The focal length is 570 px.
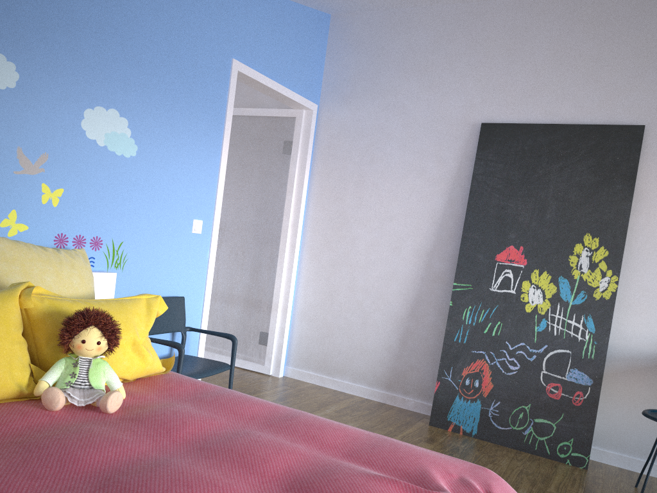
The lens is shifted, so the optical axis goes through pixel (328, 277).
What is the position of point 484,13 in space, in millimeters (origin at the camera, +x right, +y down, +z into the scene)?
(1039, -1761, 3793)

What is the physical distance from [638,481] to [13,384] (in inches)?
120

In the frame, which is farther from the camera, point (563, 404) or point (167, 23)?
point (563, 404)

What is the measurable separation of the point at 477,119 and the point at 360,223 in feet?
3.55

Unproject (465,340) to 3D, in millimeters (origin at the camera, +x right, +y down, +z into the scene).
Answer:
(882, 404, 3659)

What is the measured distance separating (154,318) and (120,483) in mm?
1058

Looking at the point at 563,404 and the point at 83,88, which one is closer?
the point at 83,88

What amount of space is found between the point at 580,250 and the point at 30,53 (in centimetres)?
304

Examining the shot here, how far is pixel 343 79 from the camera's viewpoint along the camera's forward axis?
4297mm

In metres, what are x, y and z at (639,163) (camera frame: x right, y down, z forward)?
(1.83, -0.67, 3.35)

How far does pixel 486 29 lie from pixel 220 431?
3.24 metres

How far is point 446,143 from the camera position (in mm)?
3905

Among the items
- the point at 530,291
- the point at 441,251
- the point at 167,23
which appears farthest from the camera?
the point at 441,251

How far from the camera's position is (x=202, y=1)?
318cm

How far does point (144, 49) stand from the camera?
9.46ft

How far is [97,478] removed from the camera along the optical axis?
1368 mm

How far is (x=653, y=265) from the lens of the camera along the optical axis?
10.8 ft

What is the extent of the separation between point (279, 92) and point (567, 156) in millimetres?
1930

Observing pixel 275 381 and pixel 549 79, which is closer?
pixel 549 79

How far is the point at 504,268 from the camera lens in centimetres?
359

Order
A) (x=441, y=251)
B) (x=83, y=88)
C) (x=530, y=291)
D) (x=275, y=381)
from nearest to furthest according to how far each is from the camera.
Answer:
(x=83, y=88) < (x=530, y=291) < (x=441, y=251) < (x=275, y=381)

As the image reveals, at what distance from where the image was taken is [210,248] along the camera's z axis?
3.52 m

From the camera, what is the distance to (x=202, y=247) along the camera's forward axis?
3472mm
